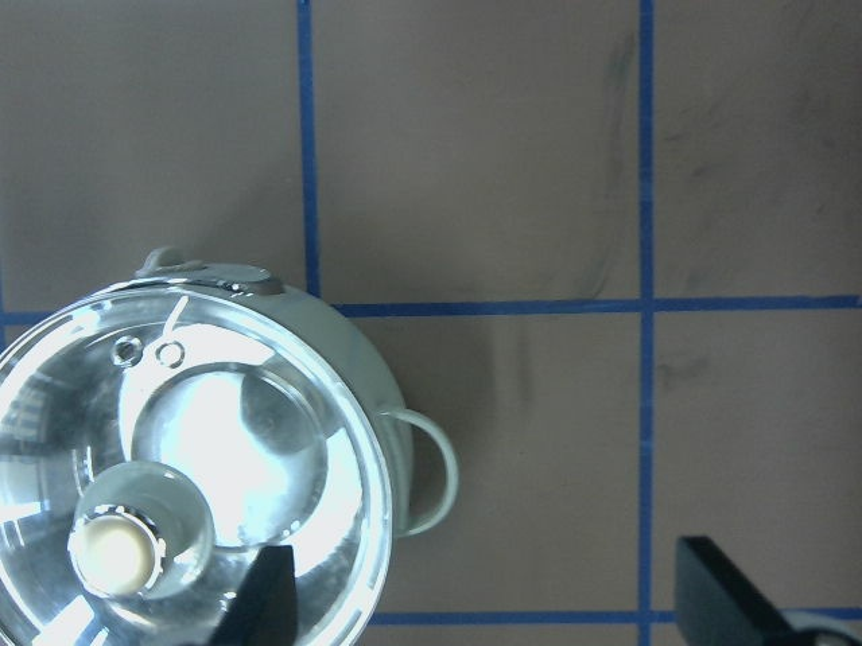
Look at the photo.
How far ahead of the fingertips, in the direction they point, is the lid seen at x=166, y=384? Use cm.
23.9cm
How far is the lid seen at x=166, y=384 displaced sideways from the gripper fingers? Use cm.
left by 18.4cm
